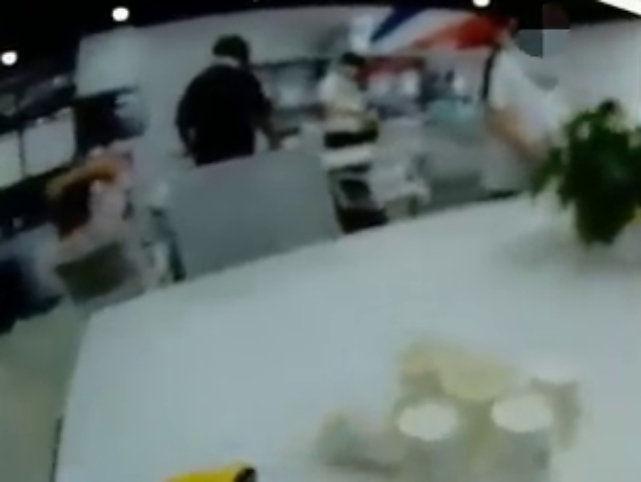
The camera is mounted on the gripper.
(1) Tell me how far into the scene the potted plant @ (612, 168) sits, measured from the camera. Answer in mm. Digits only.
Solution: 650
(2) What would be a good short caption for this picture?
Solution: Blurry white table in a busy room
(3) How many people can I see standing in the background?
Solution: Three people are standing in the background.
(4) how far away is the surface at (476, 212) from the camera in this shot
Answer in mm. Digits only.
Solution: 1262
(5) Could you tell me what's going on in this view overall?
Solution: A large white table fills the foreground, with a leafy green plant at the right, some pale blurry objects near the front and a bit of something yellow at the bottom edge. Behind it, people are standing in a room with grey and white furnishings and a red, white and blue shape on the wall. The whole picture is quite blurry and tilted.
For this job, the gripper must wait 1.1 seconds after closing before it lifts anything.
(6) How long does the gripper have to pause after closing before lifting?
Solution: It has to wait 1.1 seconds.
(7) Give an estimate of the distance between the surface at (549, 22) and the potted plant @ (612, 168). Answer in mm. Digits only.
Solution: 1059
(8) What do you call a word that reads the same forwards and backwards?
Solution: It is called a palindrome.
